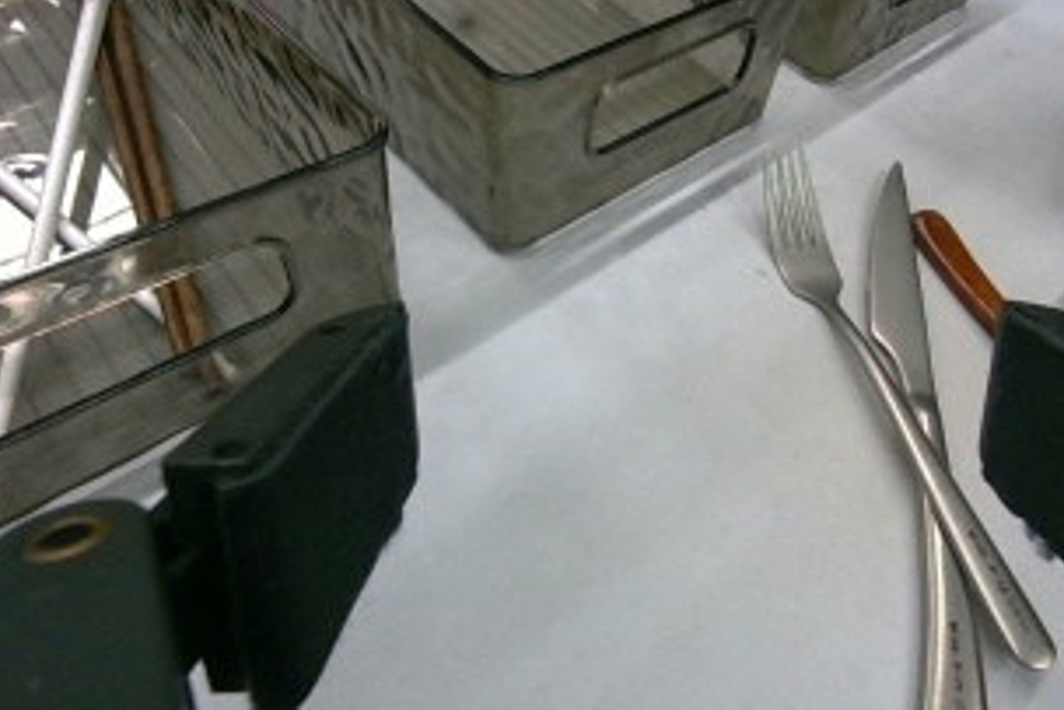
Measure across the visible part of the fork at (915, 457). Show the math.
Actual span ≈ 19.7 cm
Edges: (766, 165), (1019, 660)
Apparent span = √((1019 − 766)² + (660 − 165)²) = 556 px
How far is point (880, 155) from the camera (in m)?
0.344
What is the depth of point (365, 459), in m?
0.082
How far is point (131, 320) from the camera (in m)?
0.233
